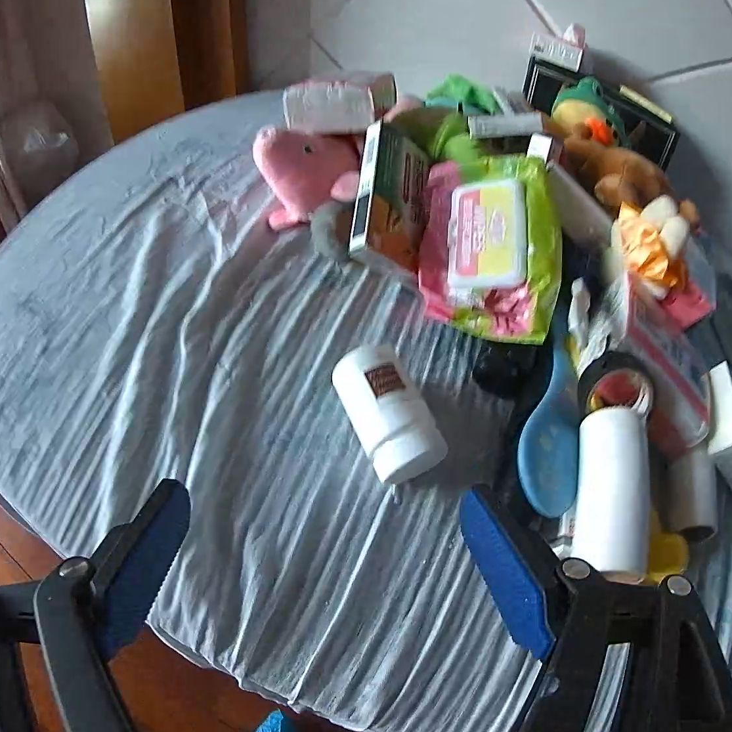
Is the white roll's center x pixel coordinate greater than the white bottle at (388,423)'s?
yes

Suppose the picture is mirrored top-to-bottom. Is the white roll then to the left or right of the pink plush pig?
right

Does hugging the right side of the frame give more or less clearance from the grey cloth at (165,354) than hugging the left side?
more

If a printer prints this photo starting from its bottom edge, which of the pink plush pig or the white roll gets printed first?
the white roll

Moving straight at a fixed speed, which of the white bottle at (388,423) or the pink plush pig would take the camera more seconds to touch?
the pink plush pig

